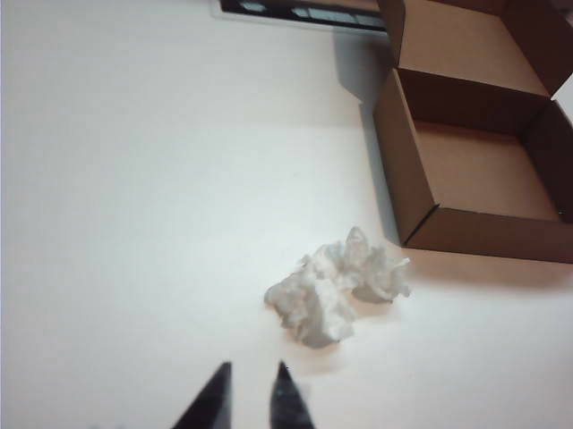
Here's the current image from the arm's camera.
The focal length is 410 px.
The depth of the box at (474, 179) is 0.45 m.
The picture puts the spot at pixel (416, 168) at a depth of 0.35 m.
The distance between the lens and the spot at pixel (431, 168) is 0.44 m.
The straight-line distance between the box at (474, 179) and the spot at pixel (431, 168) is 0.05 m.
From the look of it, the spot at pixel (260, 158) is 0.39 m from the camera.
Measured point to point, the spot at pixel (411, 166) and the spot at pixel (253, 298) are 0.18 m apart.
